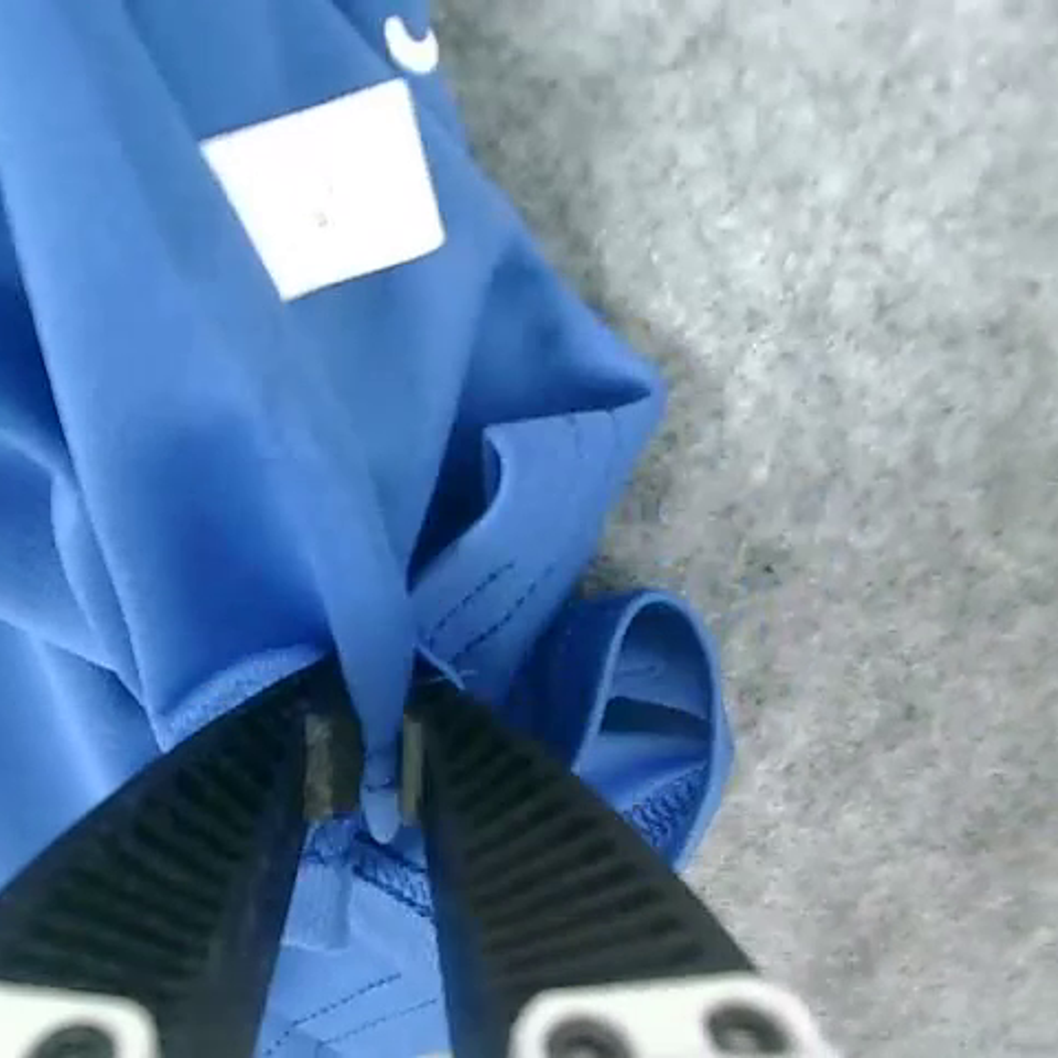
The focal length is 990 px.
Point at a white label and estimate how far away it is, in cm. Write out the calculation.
Position in the image: (325, 186)
Edges: (243, 222), (425, 163)
Apparent size = sqrt((425 - 243)^2 + (222 - 163)^2) = 191 px
Actual size ≈ 2.3 cm
Distance from the camera = focal length * actual size / apparent size = 990 * 2.3 / 191 = 11.9 cm
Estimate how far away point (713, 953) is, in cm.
8.2
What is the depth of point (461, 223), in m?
0.121
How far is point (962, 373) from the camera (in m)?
0.133
